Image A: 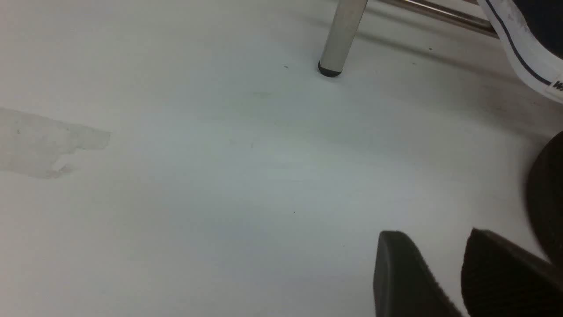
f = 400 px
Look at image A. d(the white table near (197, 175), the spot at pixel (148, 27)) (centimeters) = 16.1
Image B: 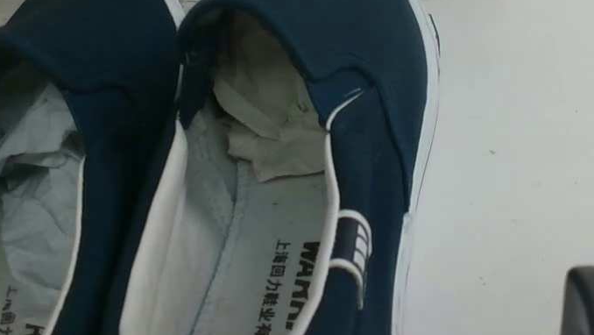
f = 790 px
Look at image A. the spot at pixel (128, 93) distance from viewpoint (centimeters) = 27.5
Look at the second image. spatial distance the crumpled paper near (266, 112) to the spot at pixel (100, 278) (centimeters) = 9.8
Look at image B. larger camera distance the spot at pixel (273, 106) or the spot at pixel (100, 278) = spot at pixel (273, 106)
